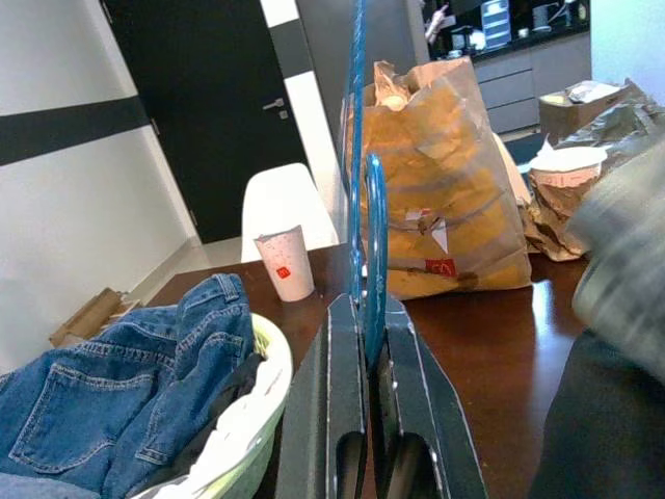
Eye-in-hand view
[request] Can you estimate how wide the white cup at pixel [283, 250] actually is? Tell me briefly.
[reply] My estimate is 2.6 inches.
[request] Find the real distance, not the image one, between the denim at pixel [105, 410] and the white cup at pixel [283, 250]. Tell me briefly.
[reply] Somewhere around 12.9 inches.
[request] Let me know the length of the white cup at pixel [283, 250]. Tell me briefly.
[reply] That's around 4.4 inches.
